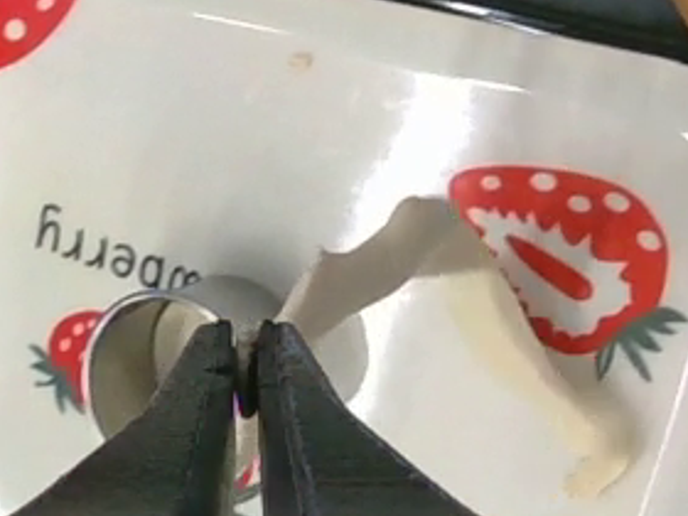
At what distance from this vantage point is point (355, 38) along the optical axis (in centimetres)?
29.4

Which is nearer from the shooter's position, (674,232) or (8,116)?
(674,232)

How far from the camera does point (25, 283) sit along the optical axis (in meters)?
0.358

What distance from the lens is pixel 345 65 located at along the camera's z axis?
0.971 feet

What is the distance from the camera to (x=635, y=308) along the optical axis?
27.3 centimetres

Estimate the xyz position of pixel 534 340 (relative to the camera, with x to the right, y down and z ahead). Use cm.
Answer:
(4.9, 2.1, 28.0)

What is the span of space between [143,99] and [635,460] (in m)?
0.176

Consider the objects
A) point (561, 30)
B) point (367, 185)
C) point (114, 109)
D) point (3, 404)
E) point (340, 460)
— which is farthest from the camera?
point (3, 404)

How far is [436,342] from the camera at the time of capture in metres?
0.298

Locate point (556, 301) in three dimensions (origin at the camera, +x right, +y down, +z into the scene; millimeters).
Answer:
(55, 11, 282)

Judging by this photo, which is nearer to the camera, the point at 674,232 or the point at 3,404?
the point at 674,232

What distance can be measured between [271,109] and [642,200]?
106 mm

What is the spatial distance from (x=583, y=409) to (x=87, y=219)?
0.547ft

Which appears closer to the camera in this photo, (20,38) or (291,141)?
(291,141)

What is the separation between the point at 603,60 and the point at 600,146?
2.1cm

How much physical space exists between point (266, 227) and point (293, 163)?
0.021 m

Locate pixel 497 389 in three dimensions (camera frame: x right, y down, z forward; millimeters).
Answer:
(41, 35, 293)

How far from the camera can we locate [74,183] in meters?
0.342

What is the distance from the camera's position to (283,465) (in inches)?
3.75

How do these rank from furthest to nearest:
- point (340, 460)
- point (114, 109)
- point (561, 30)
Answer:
point (114, 109), point (561, 30), point (340, 460)

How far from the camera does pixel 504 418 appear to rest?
0.960ft

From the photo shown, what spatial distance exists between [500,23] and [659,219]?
0.209 feet

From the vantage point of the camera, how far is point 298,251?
1.023ft
